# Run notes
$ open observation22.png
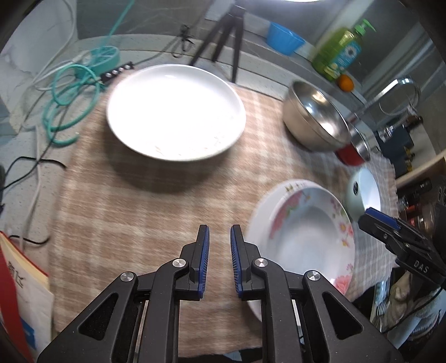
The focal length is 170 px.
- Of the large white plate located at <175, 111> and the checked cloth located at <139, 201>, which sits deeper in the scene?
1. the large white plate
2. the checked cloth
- 1. the large white plate
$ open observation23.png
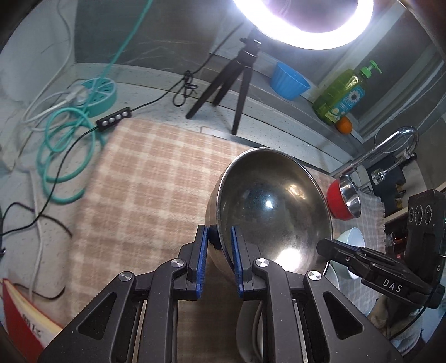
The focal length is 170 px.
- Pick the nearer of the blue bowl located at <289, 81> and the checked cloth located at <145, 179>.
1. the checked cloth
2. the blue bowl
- 1. the checked cloth
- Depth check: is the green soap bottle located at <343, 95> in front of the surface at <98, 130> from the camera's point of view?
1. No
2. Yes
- 1. No
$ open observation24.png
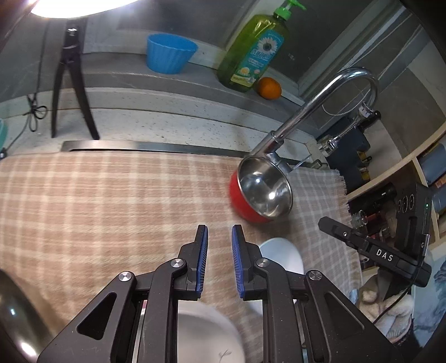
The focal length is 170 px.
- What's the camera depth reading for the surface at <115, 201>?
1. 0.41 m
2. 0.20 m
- 2. 0.20 m
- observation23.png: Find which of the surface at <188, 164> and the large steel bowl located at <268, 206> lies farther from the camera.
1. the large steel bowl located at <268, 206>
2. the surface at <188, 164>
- 2. the surface at <188, 164>
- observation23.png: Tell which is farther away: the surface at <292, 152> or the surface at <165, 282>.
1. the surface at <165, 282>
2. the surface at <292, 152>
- 2. the surface at <292, 152>
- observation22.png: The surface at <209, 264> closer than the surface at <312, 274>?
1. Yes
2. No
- 2. No
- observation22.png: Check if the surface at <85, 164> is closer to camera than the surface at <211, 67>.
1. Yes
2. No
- 1. Yes
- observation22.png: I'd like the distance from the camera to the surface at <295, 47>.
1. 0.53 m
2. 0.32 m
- 2. 0.32 m
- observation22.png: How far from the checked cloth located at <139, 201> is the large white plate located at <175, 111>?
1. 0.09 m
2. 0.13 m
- 2. 0.13 m
